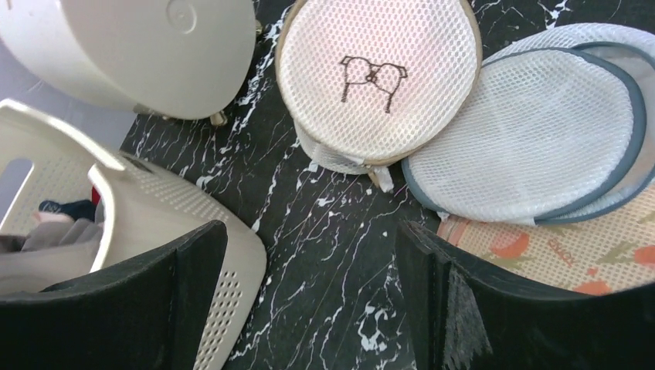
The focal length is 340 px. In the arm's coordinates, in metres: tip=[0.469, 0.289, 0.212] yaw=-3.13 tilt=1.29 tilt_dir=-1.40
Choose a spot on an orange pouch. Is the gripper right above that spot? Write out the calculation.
Orange pouch: at (556, 258)
Going straight down, the gripper lands at: (419, 272)
Gap right in the image ≈ 0.107 m
Gap up in the image ≈ 0.000 m
Image right, in the arm's axes = (cos(yaw), sin(yaw)) = (cos(-3.13), sin(-3.13)) = (-1.000, -0.012)
Image up, in the arm's axes = (-sin(yaw), cos(yaw)) = (0.012, -1.000)
Move = gap right × image right + gap up × image up = 0.107 × (-1.000, -0.012) + 0.000 × (0.012, -1.000) = (-0.107, -0.001) m
New position = tip + move = (0.469, 0.289) + (-0.107, -0.001) = (0.362, 0.288) m
Distance to move = √((-0.107)² + (-0.001)²) = 0.107 m
Lined up (within 0.02 m)? 0.107 ≥ 0.02, so no
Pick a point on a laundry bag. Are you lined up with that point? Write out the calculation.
Laundry bag: at (378, 77)
Going straight down, the gripper lands at: (419, 272)
Gap right in the image ≈ 0.011 m, after correcting for the viewing angle (in raw pixels, the point is left of the landing spot)
Gap up in the image ≈ 0.143 m
Image right, in the arm's axes = (cos(yaw), sin(yaw)) = (cos(-3.13), sin(-3.13)) = (-1.000, -0.012)
Image up, in the arm's axes = (-sin(yaw), cos(yaw)) = (0.012, -1.000)
Move = gap right × image right + gap up × image up = 0.011 × (-1.000, -0.012) + 0.143 × (0.012, -1.000) = (-0.009, -0.143) m
New position = tip + move = (0.469, 0.289) + (-0.009, -0.143) = (0.460, 0.146) m
Distance to move = √((-0.009)² + (-0.143)²) = 0.143 m
Lined up (within 0.02 m)? 0.143 ≥ 0.02, so no
